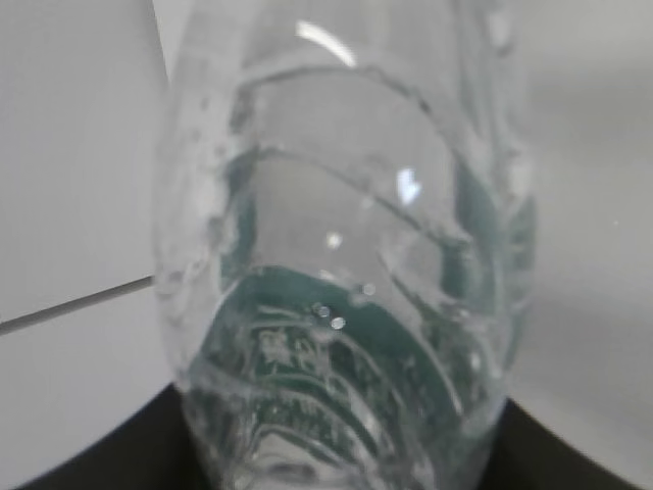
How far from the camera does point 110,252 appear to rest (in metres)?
0.356

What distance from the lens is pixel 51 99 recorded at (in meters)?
0.330

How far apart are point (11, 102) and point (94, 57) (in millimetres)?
61

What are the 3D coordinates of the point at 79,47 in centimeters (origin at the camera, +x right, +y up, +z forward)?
(-16.6, 12.1, 33.9)

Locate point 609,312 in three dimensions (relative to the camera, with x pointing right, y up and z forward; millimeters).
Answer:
(110, -33, 196)

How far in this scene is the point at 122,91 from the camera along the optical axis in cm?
35.9

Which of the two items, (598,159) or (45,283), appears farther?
(45,283)

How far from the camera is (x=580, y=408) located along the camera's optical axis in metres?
0.216

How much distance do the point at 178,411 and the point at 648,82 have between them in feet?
0.573

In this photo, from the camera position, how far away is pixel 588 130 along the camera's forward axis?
0.609 ft

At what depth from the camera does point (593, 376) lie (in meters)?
0.208

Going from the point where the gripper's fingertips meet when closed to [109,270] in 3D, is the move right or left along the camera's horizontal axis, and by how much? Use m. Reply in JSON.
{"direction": "left", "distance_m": 0.155}

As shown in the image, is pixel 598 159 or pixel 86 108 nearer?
pixel 598 159

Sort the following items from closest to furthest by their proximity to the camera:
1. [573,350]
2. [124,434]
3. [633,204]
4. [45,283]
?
[124,434] → [633,204] → [573,350] → [45,283]

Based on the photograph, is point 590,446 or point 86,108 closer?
point 590,446

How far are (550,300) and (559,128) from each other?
0.072 m

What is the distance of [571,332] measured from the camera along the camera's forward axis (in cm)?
21.0

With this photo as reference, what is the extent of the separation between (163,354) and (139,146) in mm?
158

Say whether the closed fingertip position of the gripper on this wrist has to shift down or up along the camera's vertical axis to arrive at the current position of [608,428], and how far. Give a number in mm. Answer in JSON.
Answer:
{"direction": "down", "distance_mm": 50}

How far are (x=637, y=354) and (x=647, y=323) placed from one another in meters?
0.014

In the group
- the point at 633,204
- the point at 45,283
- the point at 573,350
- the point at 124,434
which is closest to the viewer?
the point at 124,434

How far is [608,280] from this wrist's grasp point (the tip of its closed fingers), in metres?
0.129

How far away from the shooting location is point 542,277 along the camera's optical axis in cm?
21.4

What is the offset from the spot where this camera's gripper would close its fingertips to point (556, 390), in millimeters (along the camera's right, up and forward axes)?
(99, -39, 102)

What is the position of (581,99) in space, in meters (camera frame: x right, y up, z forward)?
(0.093, 0.047, 0.185)

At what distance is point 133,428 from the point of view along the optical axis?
0.079 m

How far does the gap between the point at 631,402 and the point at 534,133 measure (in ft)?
0.369
